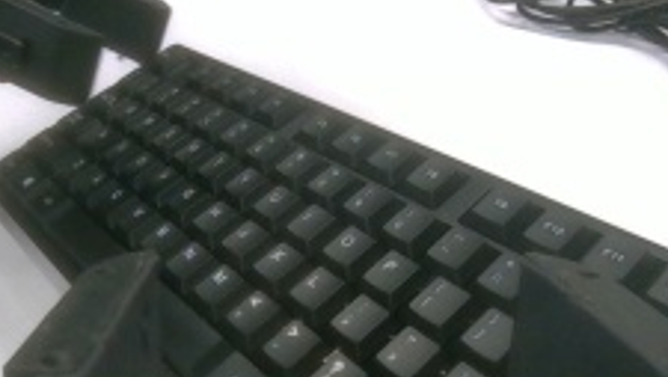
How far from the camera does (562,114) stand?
27.8cm

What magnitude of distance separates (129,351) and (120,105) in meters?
0.260

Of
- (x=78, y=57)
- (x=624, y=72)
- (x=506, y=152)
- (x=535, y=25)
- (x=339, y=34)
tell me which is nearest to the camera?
(x=78, y=57)

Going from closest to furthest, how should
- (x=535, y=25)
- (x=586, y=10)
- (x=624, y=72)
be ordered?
(x=624, y=72), (x=586, y=10), (x=535, y=25)

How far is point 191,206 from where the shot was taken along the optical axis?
0.246 metres

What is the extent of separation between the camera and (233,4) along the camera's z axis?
42.7 centimetres

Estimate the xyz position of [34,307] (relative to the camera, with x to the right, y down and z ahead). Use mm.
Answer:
(-122, 48, 249)

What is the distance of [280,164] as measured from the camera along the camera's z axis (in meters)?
0.251

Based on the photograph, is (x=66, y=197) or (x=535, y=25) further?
(x=535, y=25)

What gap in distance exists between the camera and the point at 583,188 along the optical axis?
243mm

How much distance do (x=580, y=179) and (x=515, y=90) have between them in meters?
0.064

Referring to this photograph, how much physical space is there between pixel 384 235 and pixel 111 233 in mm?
112

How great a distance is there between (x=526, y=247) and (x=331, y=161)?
0.268 feet

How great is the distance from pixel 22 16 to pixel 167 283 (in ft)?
0.323

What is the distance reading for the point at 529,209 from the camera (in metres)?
0.210

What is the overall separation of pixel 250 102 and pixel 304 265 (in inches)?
4.15

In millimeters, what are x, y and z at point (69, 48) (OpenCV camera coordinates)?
(-76, -40, 183)

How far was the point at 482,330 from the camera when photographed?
177 mm

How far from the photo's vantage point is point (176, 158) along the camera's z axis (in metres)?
0.271

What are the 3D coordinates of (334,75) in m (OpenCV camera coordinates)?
(-0.001, -0.057, 0.338)

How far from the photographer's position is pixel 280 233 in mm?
229

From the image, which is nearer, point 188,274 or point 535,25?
point 188,274

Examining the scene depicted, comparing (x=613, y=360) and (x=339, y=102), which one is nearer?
(x=613, y=360)
